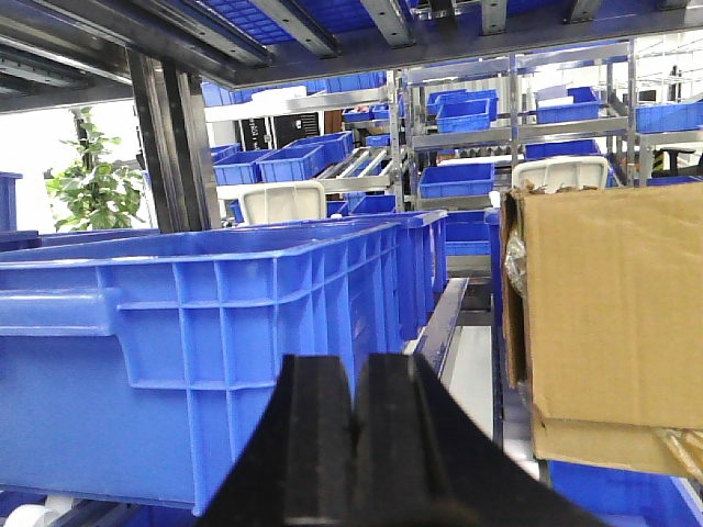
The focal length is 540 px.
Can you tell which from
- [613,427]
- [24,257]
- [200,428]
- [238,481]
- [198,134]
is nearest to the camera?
[238,481]

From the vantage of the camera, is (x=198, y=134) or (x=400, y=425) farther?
(x=198, y=134)

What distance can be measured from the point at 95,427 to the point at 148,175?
65.8 cm

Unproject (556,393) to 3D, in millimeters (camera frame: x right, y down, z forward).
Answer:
(137, 99, 373)

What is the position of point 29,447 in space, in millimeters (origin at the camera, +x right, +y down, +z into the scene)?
(-218, 135, 371)

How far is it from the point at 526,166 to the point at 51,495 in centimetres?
191.5

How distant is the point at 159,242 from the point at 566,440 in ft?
1.79

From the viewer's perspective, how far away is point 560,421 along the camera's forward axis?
381mm

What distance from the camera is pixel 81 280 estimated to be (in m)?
0.34

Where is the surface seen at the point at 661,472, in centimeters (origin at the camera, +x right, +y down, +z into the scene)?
(20.1, 14.7, 36.0)

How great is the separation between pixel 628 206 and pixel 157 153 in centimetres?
85.9

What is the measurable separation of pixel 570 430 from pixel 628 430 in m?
0.04

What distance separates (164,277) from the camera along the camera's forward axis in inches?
12.45

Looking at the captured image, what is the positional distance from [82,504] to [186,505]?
92 mm

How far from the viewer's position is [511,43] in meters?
0.93

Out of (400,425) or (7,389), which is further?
(7,389)

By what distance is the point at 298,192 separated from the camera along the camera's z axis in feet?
7.55

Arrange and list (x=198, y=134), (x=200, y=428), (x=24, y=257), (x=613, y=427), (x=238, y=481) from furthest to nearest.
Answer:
(x=198, y=134)
(x=24, y=257)
(x=613, y=427)
(x=200, y=428)
(x=238, y=481)

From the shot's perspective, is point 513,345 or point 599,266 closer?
point 599,266

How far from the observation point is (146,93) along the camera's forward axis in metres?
0.98

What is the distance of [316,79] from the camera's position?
1013mm

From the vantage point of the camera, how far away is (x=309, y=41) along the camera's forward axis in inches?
36.67

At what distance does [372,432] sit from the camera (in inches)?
3.43
